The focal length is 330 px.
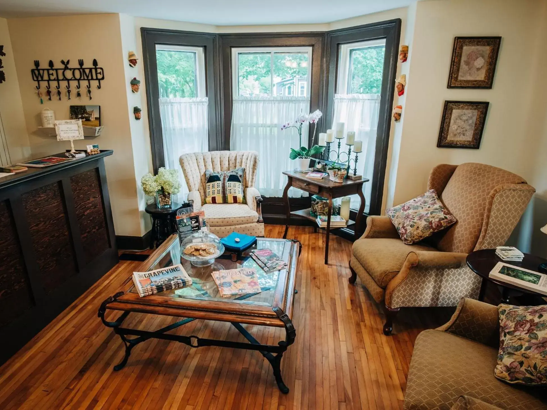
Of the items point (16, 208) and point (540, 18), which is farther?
point (540, 18)

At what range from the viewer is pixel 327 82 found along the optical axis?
3681 millimetres

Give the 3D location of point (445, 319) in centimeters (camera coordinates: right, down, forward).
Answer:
(126, 84, 243)

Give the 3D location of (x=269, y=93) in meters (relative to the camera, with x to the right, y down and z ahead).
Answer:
(-0.04, -1.31, 3.87)

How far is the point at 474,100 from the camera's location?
280cm

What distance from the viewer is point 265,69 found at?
151 inches

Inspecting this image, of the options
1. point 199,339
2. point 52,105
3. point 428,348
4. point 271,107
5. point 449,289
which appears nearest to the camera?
point 428,348

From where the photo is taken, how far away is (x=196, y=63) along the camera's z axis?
3770 millimetres

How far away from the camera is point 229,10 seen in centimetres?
296

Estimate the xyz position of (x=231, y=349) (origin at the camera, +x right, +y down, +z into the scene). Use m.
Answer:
(-0.27, 0.94, 2.15)

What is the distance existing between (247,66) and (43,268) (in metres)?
2.88

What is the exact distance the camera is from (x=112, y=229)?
3.10m

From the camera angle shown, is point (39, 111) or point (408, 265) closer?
point (408, 265)

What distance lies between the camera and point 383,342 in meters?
2.21

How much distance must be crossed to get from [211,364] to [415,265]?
4.61 feet

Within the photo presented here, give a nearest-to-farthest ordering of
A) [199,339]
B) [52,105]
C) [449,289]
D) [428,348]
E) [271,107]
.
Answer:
[428,348] → [199,339] → [449,289] → [52,105] → [271,107]

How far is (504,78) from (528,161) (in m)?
0.70

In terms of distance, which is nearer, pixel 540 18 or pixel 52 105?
pixel 540 18

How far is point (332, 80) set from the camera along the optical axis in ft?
11.9

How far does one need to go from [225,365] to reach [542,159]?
9.01 feet

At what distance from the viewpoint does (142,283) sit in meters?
1.90

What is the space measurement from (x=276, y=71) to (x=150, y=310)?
3.03m

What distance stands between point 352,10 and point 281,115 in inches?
50.9
